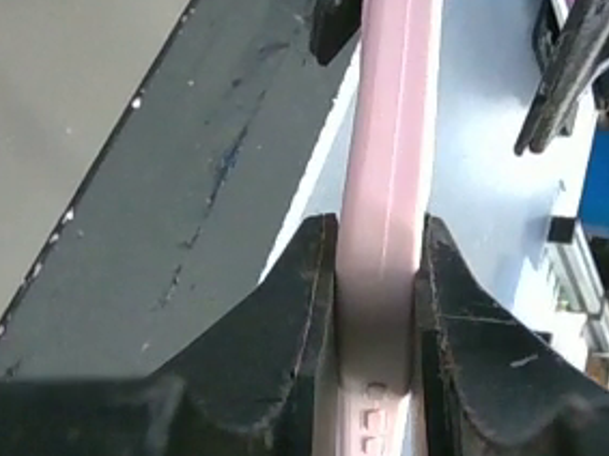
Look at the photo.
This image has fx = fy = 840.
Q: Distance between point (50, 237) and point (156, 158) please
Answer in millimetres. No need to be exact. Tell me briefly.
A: Roughly 58 mm.
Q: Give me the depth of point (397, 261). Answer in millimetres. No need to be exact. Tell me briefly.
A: I'd estimate 112 mm.
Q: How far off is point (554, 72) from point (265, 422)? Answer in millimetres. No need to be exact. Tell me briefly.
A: They're about 99 mm apart.
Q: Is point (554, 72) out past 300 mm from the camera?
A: no
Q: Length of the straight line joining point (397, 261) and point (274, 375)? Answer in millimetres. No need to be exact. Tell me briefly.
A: About 34 mm.
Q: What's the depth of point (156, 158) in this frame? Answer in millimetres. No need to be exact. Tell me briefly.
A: Its depth is about 350 mm.
